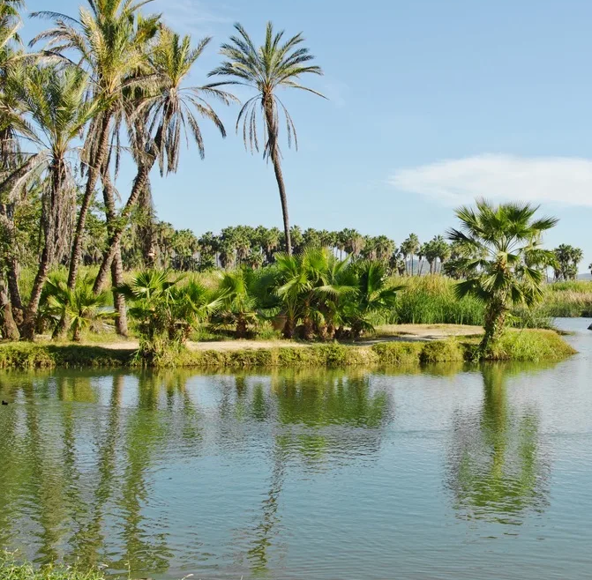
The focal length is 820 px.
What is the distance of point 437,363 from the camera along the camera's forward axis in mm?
23589

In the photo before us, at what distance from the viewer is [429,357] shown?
23.8 metres

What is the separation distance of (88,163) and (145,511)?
667 inches

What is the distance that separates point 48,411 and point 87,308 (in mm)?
9395

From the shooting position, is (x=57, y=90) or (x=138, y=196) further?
(x=138, y=196)

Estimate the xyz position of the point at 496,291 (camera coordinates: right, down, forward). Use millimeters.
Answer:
(5733, 38, 23494)

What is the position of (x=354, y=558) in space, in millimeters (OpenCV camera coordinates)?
(508, 2341, 7158)

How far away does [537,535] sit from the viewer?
780 cm

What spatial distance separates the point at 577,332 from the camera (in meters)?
39.3

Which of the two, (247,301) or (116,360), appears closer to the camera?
(116,360)

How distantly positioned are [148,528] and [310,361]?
575 inches

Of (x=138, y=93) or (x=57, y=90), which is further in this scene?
(x=138, y=93)

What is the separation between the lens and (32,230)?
999 inches

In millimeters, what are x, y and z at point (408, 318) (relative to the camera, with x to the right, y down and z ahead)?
(4442, 1128, 32258)

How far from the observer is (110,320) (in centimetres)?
2785

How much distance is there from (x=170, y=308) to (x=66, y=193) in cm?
460

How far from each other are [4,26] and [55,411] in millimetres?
13984

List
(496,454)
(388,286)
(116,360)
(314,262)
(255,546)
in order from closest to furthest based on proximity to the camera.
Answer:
(255,546)
(496,454)
(116,360)
(314,262)
(388,286)

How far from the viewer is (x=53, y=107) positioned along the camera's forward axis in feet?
73.3

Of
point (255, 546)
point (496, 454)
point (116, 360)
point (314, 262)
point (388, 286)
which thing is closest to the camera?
point (255, 546)

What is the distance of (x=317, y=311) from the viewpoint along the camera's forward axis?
2573cm

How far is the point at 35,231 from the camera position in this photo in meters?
25.4

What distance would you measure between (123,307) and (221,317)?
10.4 feet
